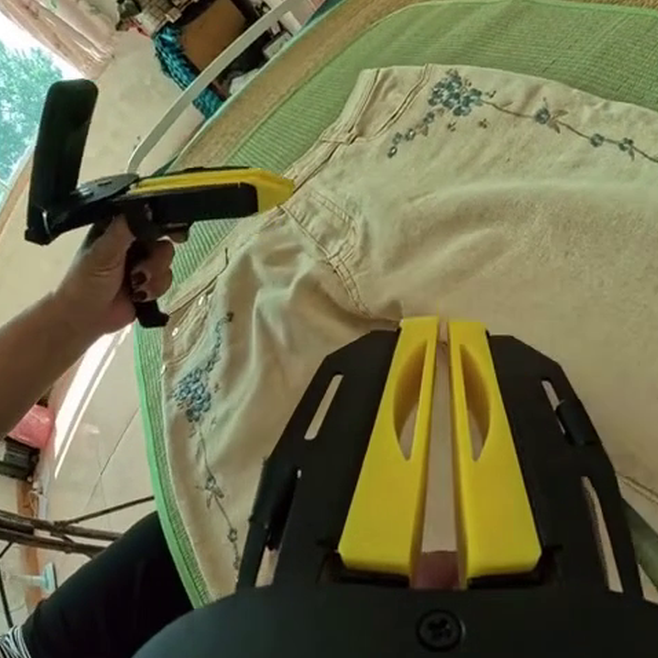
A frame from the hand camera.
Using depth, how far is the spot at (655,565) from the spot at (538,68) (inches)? 12.9 inches.
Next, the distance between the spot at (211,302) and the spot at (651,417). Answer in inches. 12.9 inches.
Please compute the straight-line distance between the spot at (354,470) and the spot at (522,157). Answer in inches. 8.6 inches.
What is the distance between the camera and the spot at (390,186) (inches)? 10.6 inches.
